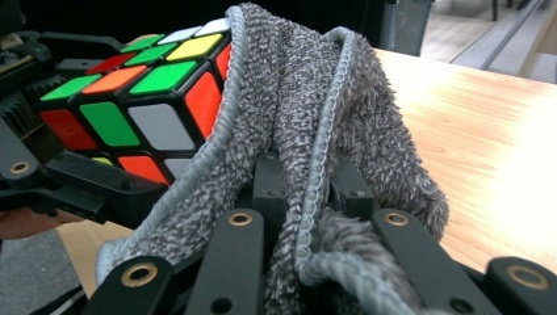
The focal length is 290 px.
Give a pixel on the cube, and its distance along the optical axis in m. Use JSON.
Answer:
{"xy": [143, 99], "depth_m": 0.096}

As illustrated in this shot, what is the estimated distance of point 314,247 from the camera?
7.1 cm

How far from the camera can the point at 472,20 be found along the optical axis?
246.5 cm

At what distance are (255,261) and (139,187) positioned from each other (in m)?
0.060

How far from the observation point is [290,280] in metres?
0.068

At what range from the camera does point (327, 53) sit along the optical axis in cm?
11.3

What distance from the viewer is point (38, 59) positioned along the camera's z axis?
0.130 meters

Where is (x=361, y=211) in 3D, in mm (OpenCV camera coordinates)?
(23, 15, 77)

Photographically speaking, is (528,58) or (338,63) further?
(528,58)

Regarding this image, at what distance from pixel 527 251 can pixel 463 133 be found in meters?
0.162

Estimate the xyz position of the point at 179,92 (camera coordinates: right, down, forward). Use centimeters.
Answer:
(-3.3, -2.1, 9.4)

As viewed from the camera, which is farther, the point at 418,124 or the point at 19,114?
the point at 418,124

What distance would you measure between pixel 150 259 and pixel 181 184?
25 mm

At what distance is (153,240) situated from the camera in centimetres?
7.8

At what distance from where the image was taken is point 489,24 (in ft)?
7.718

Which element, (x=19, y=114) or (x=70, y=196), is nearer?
(x=70, y=196)

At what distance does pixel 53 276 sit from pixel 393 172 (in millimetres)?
1208

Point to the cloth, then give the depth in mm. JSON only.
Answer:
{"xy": [296, 131], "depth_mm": 91}

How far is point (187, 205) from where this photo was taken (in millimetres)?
82
